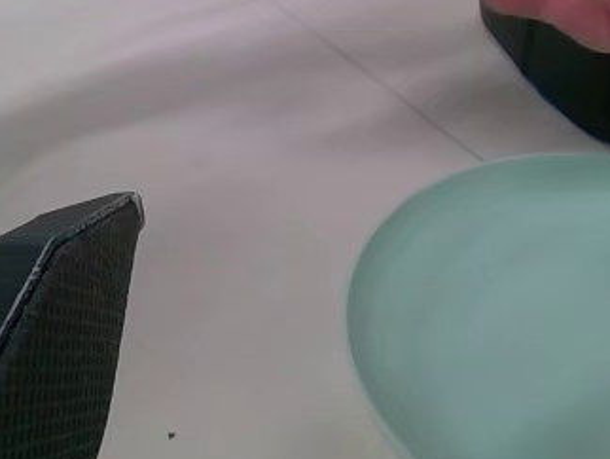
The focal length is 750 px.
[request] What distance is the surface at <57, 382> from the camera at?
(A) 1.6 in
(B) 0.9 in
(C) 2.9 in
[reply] (C)
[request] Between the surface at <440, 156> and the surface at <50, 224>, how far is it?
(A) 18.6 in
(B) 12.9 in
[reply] (B)
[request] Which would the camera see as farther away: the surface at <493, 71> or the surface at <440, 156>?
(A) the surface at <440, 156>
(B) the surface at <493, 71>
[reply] (B)
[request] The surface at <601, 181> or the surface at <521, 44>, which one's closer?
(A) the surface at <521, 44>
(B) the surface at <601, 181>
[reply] (B)
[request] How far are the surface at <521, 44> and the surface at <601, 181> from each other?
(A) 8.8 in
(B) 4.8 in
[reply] (B)
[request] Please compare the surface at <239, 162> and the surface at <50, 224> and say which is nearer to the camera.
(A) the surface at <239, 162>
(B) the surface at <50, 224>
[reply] (B)
